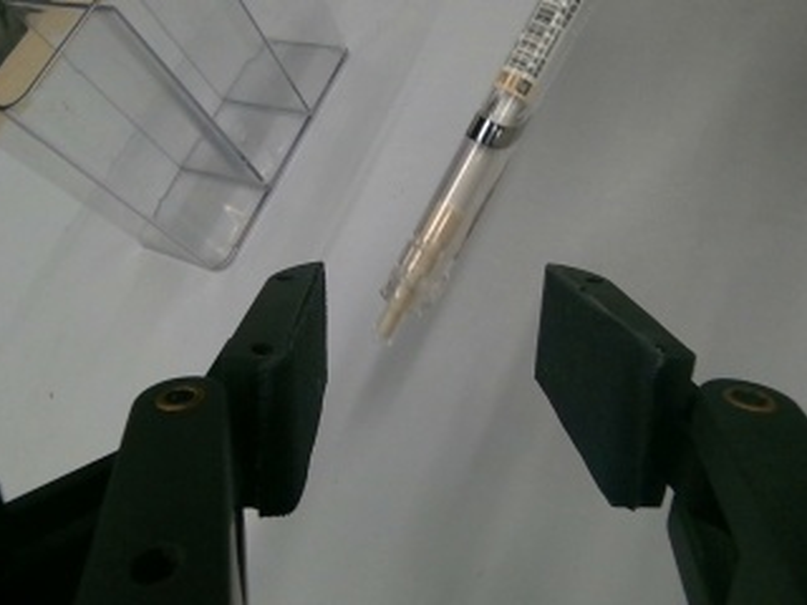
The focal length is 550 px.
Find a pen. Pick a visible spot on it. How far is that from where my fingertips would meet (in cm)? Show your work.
Where the fingertips would meet: pixel (445, 339), depth ≈ 11.4 cm
Pen: pixel (412, 291), depth ≈ 13.4 cm
Forward = object depth - fingertip depth = 13.4 - 11.4 = 2.0 cm
Right of the fingertips ≈ -0.6 cm
Down from the fingertips ≈ -1.0 cm
Distance = sqrt(forward^2 + right^2 + down^2) = sqrt(2.0^2 + (-0.6)^2 + (-1.0)^2) = 2.3 cm
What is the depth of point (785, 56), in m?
0.195
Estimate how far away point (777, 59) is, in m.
0.195
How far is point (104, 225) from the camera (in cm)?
26.9
